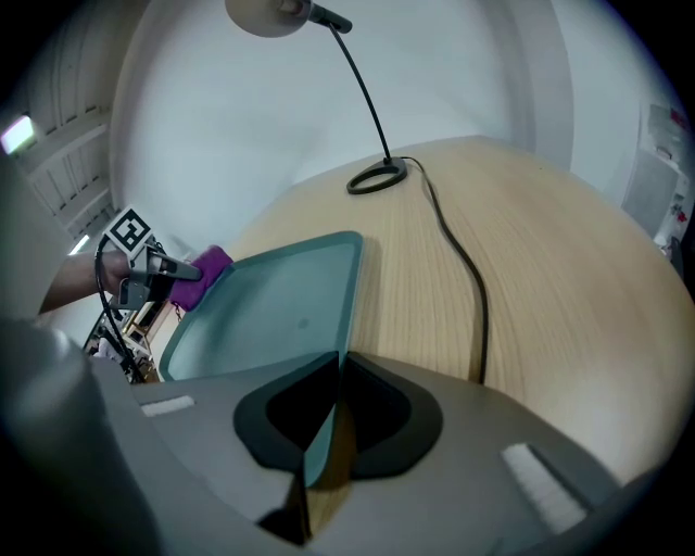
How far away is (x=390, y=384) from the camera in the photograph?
0.06 m

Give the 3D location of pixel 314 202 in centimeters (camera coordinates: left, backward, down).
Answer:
(8.8, -40.3, -19.1)

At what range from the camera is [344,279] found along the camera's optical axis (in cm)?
15.7

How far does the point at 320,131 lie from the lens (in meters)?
0.62

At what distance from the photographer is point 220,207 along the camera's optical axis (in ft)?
3.54

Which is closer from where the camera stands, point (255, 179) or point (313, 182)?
point (313, 182)

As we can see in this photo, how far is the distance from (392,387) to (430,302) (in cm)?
6.8

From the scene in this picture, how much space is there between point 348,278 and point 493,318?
0.12m

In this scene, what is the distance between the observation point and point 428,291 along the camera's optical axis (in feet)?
0.38

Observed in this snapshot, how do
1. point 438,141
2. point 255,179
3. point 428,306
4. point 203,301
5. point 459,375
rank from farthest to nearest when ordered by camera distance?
point 255,179 > point 438,141 > point 203,301 > point 428,306 > point 459,375

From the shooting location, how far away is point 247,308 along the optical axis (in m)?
0.18

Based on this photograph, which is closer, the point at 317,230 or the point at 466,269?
the point at 466,269

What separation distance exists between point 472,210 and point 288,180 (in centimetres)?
97.7

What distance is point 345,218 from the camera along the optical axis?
25.9cm

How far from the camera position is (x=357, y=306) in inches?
5.38

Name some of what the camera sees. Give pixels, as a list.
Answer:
- cloth [213, 264]

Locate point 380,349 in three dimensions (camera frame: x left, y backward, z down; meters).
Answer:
(-0.022, -0.103, 0.050)

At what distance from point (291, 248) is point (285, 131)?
83.5 centimetres
